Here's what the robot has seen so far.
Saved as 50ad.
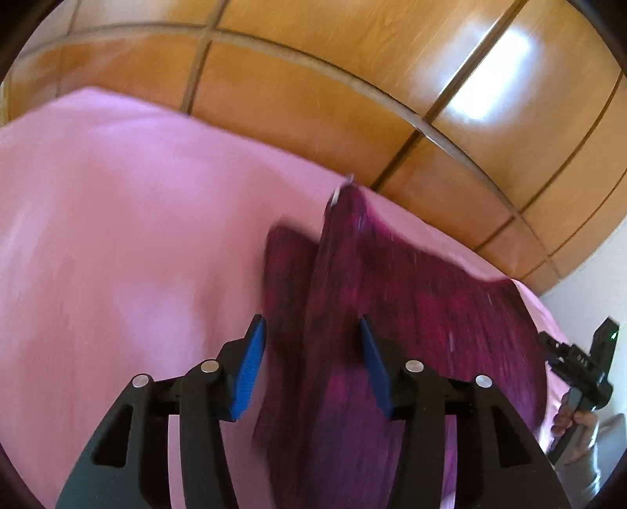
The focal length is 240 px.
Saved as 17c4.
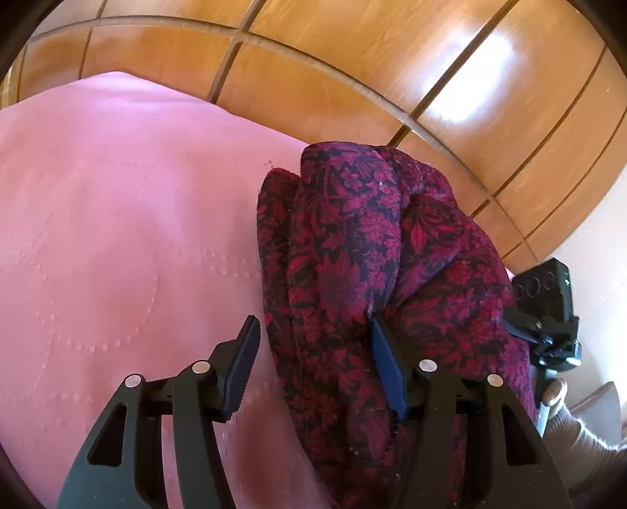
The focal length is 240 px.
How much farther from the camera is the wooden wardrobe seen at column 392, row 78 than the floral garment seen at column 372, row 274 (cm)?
23cm behind.

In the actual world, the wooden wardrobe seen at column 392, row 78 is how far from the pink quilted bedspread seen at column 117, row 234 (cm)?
Straight line: 49cm.

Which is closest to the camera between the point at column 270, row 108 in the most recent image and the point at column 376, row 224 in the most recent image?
The point at column 376, row 224 in the most recent image is nearer.

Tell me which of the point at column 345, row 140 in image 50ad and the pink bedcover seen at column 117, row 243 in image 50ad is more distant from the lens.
the point at column 345, row 140 in image 50ad

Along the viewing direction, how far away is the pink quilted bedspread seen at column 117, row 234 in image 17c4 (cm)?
Its depth is about 12cm.

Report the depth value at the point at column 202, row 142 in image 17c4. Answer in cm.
I'd estimate 23cm.

